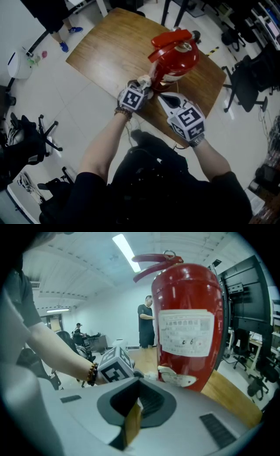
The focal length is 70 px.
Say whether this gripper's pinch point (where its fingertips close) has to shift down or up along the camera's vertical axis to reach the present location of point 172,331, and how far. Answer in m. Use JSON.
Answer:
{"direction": "up", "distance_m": 0.067}

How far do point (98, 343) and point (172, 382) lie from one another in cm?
320.6

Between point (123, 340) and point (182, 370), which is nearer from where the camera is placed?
point (182, 370)

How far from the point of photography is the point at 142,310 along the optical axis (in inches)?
49.59

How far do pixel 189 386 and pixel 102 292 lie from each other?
379.2cm

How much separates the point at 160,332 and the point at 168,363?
0.05 meters

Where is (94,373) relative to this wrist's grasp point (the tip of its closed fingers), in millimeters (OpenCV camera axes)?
(-118, 32, 48)

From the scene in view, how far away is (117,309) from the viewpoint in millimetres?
2478

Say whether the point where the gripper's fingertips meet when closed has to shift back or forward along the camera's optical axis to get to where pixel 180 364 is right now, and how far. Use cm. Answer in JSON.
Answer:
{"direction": "back", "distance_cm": 2.3}

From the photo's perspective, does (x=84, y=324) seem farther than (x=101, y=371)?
Yes

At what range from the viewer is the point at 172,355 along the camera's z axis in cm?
8.9

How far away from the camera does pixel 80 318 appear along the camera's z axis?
2995 mm

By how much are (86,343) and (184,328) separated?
4.08 meters

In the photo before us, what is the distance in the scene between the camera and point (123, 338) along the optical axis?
279.5 cm

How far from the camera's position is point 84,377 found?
148mm

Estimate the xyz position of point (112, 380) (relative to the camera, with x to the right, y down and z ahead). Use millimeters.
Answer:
(-64, 88, 137)

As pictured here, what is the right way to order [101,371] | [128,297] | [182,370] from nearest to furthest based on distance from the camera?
[182,370]
[101,371]
[128,297]

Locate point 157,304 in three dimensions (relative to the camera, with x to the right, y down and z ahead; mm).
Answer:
(28, -61, 94)

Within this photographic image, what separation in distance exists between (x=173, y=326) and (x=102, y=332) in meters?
3.43

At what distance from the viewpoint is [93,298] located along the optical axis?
253.1 centimetres

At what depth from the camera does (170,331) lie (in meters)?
0.08

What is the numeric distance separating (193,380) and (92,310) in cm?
398.1

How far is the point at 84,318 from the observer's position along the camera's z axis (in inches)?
115.74

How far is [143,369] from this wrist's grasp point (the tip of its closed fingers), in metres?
0.37

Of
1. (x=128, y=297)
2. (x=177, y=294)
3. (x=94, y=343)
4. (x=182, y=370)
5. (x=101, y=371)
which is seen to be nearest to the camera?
(x=177, y=294)

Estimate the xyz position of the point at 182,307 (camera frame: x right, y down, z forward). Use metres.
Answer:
(0.049, -0.041, 0.062)

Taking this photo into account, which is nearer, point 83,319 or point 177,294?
point 177,294
